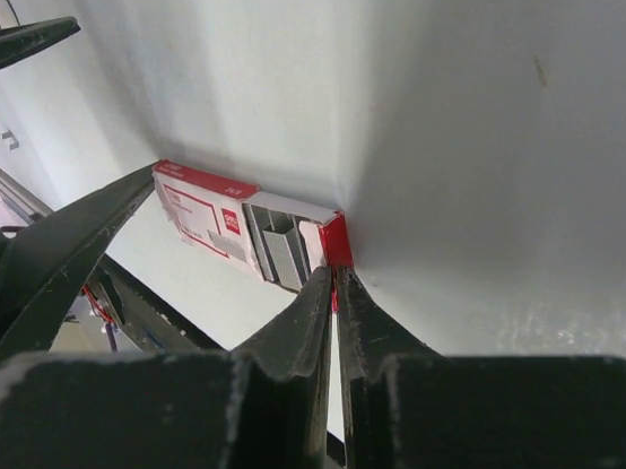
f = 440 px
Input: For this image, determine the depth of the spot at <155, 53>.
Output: 17.6 cm
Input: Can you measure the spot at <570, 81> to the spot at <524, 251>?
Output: 4.0 cm
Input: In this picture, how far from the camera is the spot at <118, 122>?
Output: 23.8 cm
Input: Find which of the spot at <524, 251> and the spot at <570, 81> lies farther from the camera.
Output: the spot at <524, 251>
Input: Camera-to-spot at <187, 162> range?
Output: 20.4 cm
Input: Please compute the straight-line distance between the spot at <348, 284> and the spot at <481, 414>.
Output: 8.8 cm
